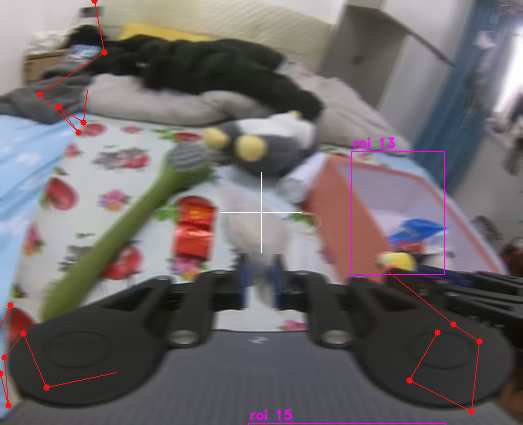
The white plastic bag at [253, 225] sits 6.0 in from the camera.
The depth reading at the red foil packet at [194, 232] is 15.6 in.
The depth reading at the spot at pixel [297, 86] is 27.5 in.
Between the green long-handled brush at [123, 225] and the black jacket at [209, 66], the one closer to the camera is the green long-handled brush.
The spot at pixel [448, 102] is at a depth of 73.0 in.
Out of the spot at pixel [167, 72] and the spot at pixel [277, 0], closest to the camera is the spot at pixel [167, 72].
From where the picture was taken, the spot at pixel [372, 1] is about 50.8 in away.
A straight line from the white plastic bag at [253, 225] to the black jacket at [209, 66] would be 27.7 in long.
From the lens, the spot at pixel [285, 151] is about 20.4 in away.
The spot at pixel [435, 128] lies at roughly 81.1 in from the camera.
